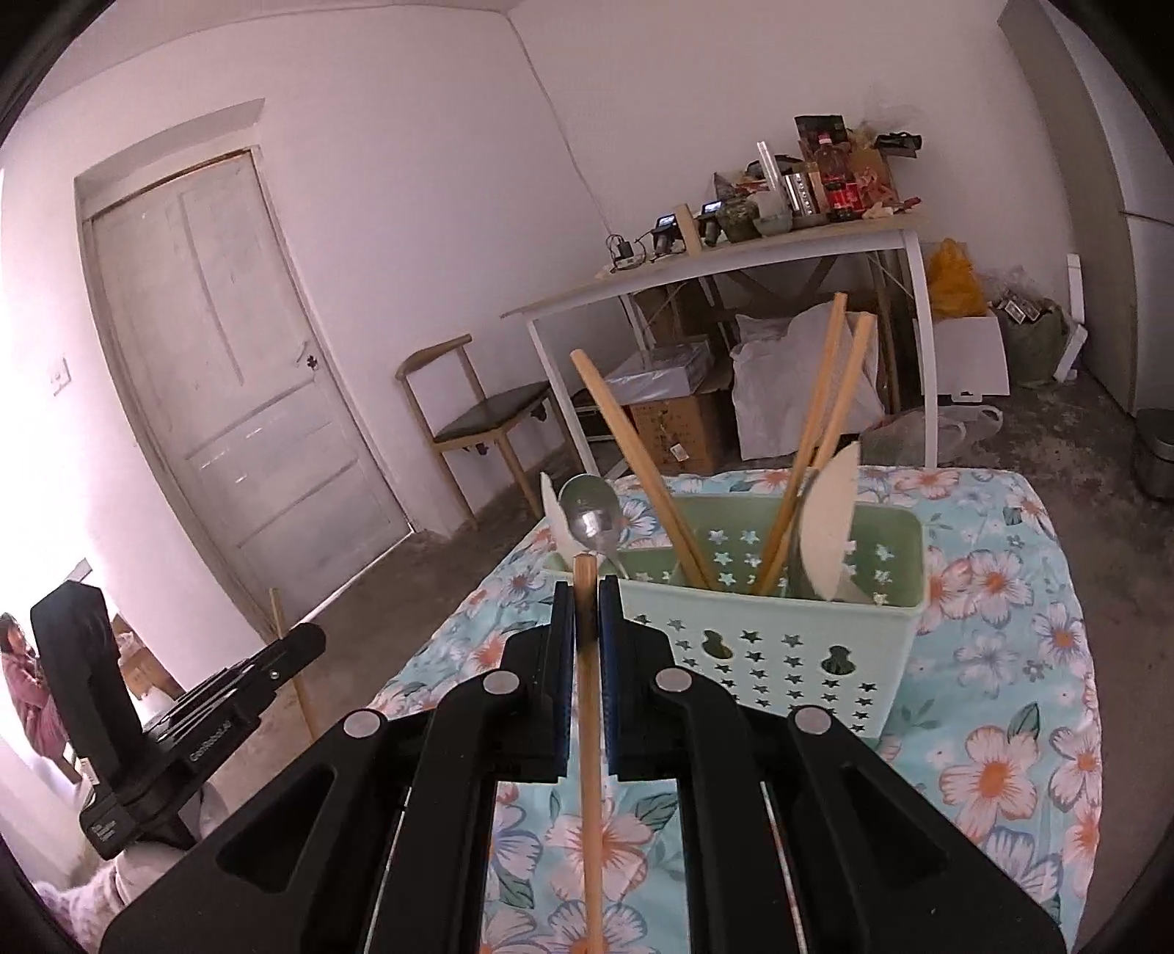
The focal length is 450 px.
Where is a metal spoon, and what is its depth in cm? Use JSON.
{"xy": [591, 518], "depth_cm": 24.0}
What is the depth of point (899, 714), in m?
0.194
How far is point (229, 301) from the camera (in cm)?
124.5
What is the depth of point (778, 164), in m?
1.460
